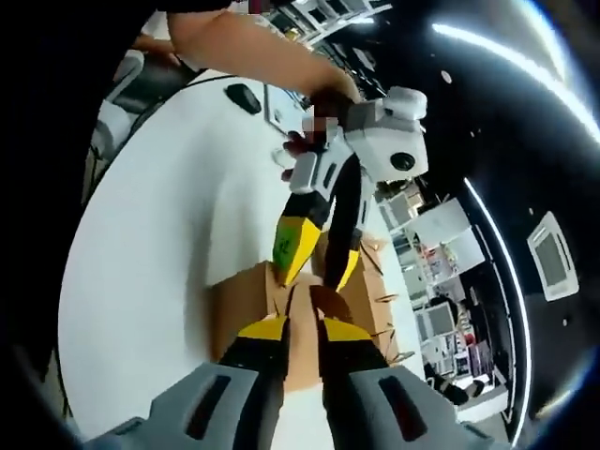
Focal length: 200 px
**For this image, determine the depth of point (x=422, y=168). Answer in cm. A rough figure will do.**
Approximately 15 centimeters.

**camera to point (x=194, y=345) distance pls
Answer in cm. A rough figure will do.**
Approximately 13 centimeters.

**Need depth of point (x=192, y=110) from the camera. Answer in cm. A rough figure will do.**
Approximately 24 centimeters.

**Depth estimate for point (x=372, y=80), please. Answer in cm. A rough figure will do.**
Approximately 386 centimeters.

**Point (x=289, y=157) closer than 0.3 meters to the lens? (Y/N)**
N.

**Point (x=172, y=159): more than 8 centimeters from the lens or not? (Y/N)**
Y.

